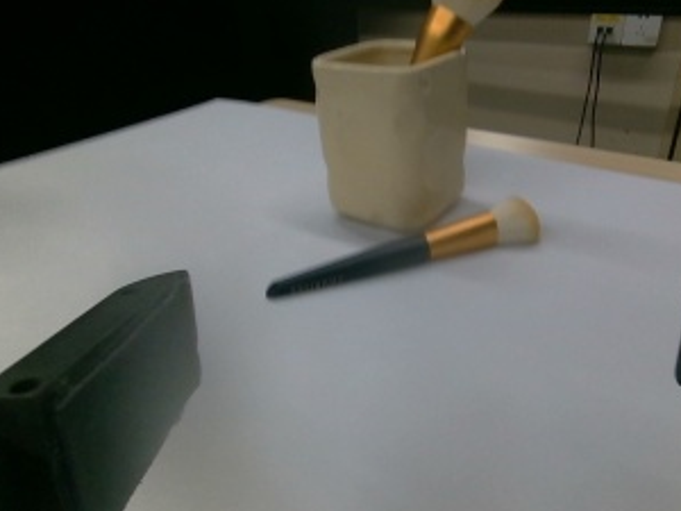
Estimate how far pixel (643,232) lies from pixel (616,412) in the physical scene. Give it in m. It's about 0.158 metres.
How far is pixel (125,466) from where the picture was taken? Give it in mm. The camera is 71 millimetres from pixel (125,466).
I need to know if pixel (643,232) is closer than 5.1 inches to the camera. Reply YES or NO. NO.
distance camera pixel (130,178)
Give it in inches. Looks like 18.7 inches.
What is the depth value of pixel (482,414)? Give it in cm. Depth: 19.8 centimetres.
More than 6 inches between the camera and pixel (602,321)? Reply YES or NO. YES.
